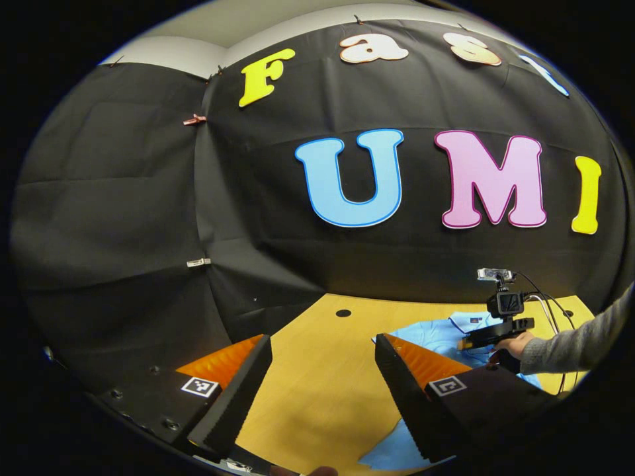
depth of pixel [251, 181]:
755 mm
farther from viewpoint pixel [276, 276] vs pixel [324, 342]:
pixel [276, 276]
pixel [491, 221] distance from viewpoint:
461 mm
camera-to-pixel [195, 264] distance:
689 mm
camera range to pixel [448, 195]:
506 mm
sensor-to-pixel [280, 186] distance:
721 mm
